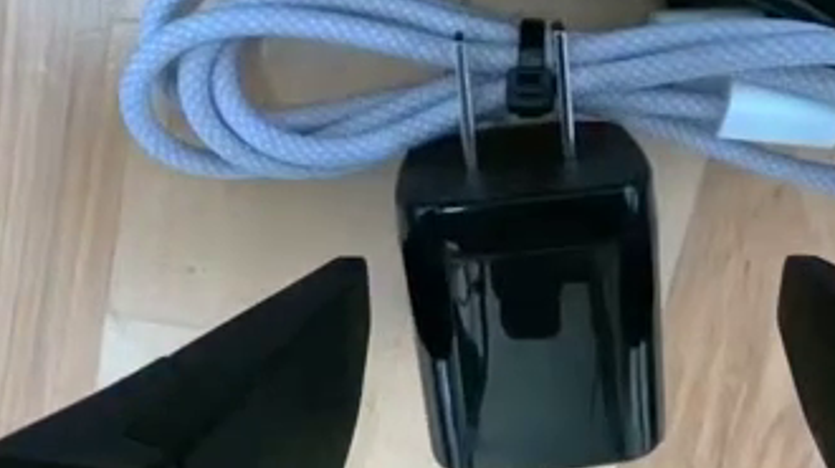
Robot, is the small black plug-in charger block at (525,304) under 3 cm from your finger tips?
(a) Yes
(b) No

(a) Yes

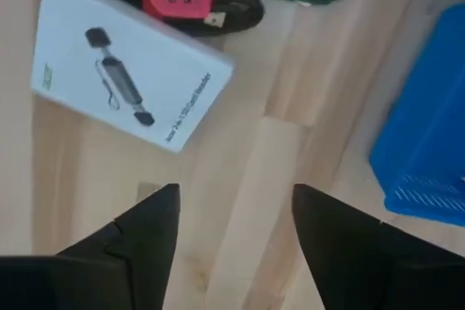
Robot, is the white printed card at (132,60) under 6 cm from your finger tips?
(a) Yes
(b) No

(b) No

